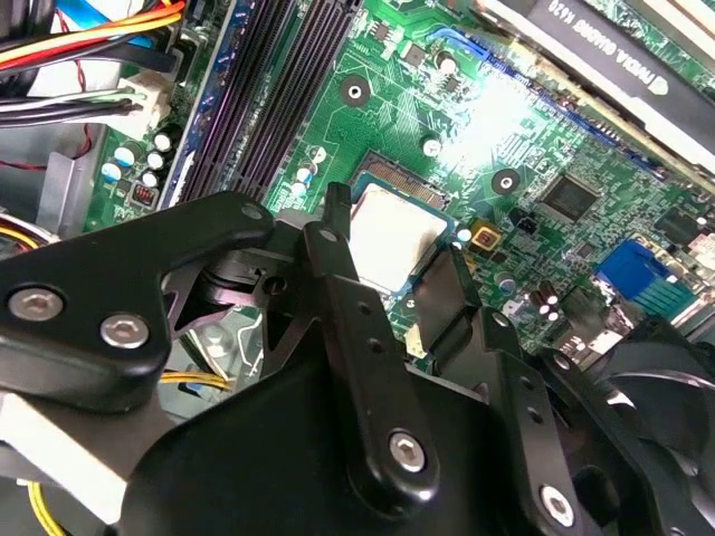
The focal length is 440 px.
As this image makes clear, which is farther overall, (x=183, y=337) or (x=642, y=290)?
(x=183, y=337)

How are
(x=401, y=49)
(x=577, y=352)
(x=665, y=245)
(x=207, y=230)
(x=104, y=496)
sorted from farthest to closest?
(x=577, y=352) → (x=665, y=245) → (x=401, y=49) → (x=207, y=230) → (x=104, y=496)

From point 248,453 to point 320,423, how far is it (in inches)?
0.51

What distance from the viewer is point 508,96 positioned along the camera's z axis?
0.17m

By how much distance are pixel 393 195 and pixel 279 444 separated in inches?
3.79

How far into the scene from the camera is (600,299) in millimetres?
219

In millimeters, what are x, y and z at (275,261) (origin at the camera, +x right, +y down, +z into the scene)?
(-19, -1, 106)

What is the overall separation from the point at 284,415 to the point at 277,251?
4.8 centimetres

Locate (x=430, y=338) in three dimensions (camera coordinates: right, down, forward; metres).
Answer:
(0.023, 0.022, 0.135)

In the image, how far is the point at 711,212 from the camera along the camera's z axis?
0.646ft

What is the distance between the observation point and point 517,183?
191 mm

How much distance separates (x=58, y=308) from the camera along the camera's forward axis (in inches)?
2.47

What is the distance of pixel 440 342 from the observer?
132 millimetres

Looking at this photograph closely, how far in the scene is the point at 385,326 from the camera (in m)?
0.09

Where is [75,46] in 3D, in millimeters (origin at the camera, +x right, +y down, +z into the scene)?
(-76, -60, 119)

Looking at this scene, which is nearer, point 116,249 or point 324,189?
point 116,249

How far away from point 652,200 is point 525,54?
137mm

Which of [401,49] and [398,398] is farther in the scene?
[401,49]

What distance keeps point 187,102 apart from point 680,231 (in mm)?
212

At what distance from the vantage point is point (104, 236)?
0.257ft

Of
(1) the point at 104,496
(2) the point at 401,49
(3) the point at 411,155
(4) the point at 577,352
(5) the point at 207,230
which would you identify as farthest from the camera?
(4) the point at 577,352

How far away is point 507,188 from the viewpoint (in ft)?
0.63

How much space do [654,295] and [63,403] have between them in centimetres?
21.2
